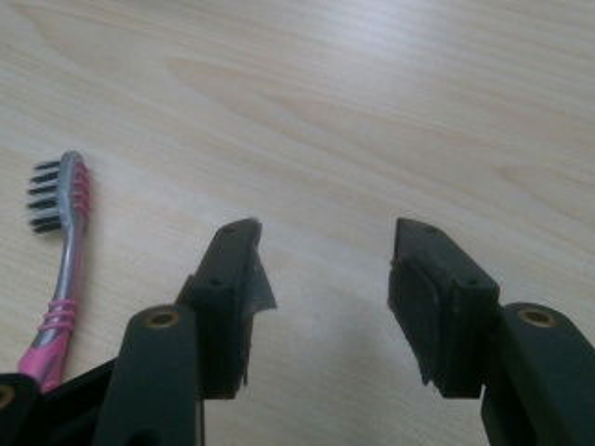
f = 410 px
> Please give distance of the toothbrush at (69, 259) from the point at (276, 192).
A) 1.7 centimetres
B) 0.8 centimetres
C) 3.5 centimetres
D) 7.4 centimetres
D
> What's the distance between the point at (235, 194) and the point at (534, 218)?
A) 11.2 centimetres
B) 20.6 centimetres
A
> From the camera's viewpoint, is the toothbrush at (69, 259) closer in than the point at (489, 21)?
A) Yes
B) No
A
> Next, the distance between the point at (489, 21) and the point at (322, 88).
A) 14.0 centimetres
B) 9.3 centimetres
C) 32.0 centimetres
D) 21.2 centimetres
B
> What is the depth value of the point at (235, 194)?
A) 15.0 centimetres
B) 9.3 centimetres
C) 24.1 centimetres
A
